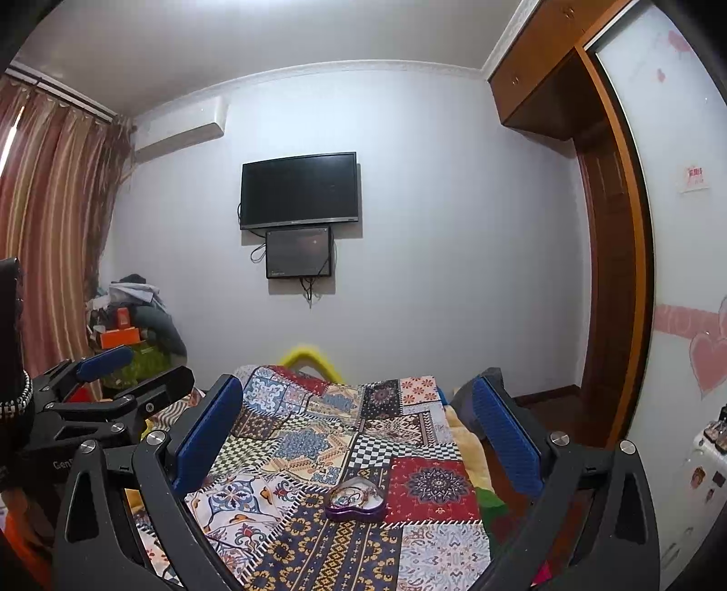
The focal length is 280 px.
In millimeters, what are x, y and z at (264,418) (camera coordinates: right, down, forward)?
(-268, 349, 756)

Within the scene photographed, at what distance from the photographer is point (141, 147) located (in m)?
1.485

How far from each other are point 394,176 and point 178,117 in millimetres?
1681

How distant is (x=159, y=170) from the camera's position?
64.23 inches

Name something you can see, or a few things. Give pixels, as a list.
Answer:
- zipped dark sleeve [12, 364]
- striped curtain [50, 237]

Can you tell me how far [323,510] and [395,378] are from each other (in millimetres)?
1348

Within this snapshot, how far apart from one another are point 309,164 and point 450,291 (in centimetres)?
114.2

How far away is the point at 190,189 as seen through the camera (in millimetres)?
1633

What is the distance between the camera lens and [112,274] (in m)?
1.688

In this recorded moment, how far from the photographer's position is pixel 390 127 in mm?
1560

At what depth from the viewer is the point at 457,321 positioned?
5.383 feet

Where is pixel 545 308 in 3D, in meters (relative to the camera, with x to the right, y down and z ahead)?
(1.322, 0.053, 1.616)

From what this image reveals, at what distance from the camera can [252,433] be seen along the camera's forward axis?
2.229 ft

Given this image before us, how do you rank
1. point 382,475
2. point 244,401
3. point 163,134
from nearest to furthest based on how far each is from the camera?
point 382,475 → point 244,401 → point 163,134

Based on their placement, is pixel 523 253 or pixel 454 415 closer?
pixel 454 415

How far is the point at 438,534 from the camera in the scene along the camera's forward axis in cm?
27.9

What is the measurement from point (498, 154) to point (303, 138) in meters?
1.312

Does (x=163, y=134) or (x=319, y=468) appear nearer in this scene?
(x=319, y=468)
